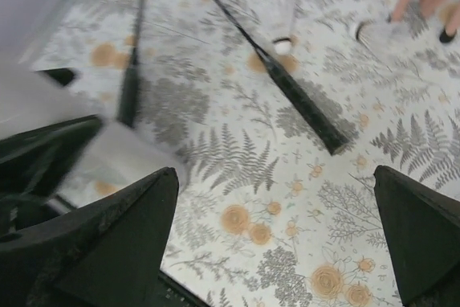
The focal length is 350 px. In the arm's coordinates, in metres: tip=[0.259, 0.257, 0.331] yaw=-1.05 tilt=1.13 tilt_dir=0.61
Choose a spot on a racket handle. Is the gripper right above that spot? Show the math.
Racket handle: at (334, 140)
Spot straight below the gripper: (324, 204)
Error right in the image ≈ 0.017 m
Error up in the image ≈ 0.085 m
Image right, in the arm's axes = (cos(yaw), sin(yaw)) = (cos(-1.05), sin(-1.05)) = (0.498, -0.867)
Image up, in the arm's axes = (-sin(yaw), cos(yaw)) = (0.867, 0.498)
Move = error right * image right + error up * image up = 0.017 * (0.498, -0.867) + 0.085 * (0.867, 0.498) = (0.082, 0.028) m
New position = tip + move = (0.259, 0.257) + (0.082, 0.028) = (0.341, 0.285) m
Distance to move = sqrt(0.082^2 + 0.028^2) = 0.087 m
Lined up (within 0.02 m)? 0.087 >= 0.02, so no
